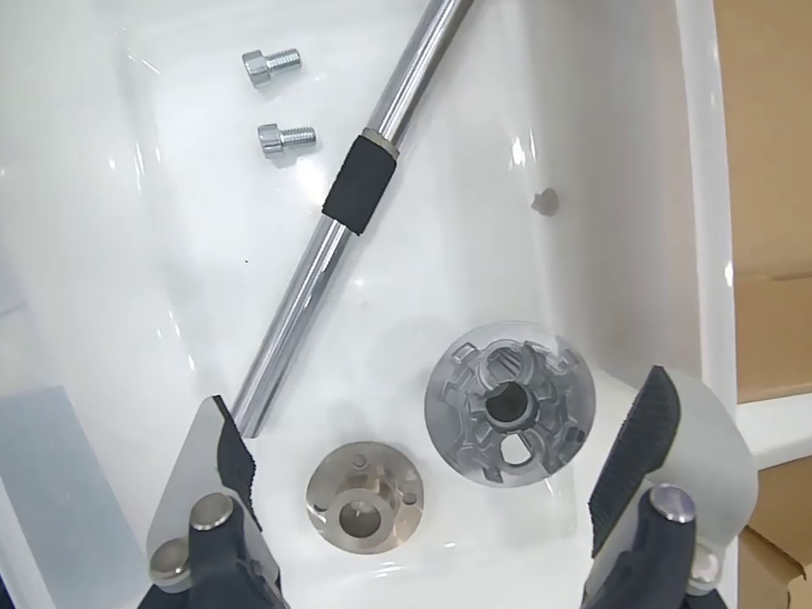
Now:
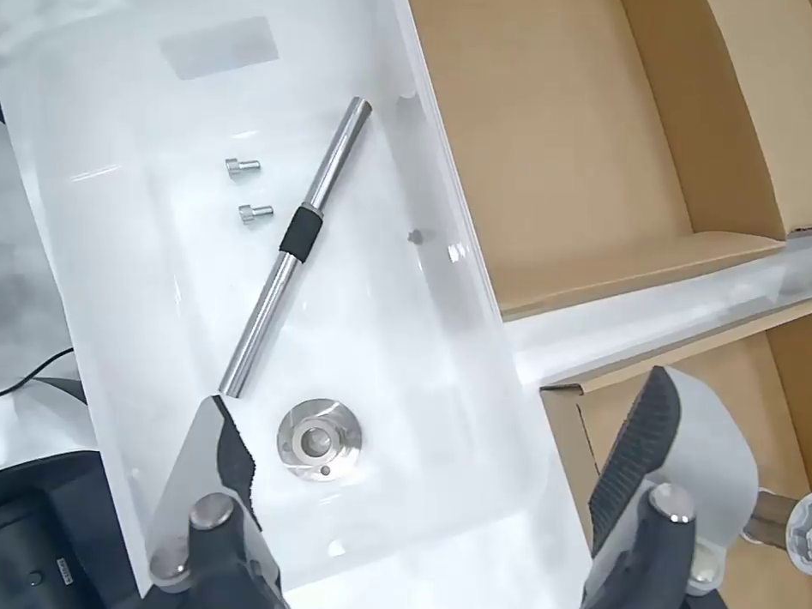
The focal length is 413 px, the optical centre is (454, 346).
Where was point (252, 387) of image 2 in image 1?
[275, 419]
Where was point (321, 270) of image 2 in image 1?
[385, 248]
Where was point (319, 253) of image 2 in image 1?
[385, 219]
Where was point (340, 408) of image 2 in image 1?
[397, 460]
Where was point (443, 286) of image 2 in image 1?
[581, 299]
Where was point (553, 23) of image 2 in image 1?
out of view
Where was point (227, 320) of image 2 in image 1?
[240, 315]
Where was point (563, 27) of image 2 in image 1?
out of view
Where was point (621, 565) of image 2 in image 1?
on the gripper
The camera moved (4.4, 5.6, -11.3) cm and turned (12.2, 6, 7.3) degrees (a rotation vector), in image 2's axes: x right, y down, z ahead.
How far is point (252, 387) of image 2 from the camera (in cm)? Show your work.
In image 1: (275, 419)
Lens distortion: small
Corrected for the turn = (275, 419) rotated by (-12.2, -6, -7.3) degrees = (224, 550)
Shift in y = 550 - 387 = 163 px
Pixels from centre = 550 - 346 = 204 px
Depth = (focal length * move down - pixels from centre * move ahead) / shift = (413 * 5.6 - 204 * (-11.3)) / 163 = (2312.8 - (-2305.2)) / 163 = 4618 / 163 = 28.3 cm
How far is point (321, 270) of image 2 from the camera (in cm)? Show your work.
In image 1: (385, 248)
Lens distortion: small
Corrected for the turn = (385, 248) rotated by (-12.2, -6, -7.3) degrees = (335, 349)
Shift in y = 349 - 270 = 79 px
Pixels from centre = 349 - 346 = 3 px
Depth = (focal length * move down - pixels from centre * move ahead) / shift = (413 * 5.6 - 3 * (-11.3)) / 79 = (2312.8 - (-33.9)) / 79 = 2346.7 / 79 = 29.7 cm
